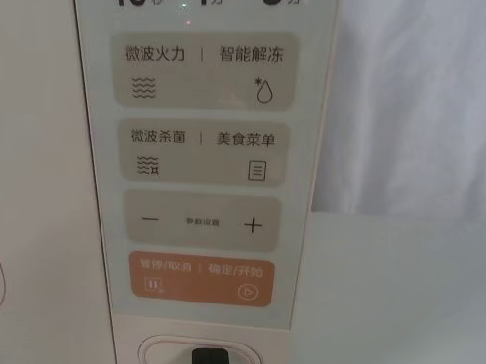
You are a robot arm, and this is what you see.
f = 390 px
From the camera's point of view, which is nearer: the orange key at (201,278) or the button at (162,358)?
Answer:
The orange key
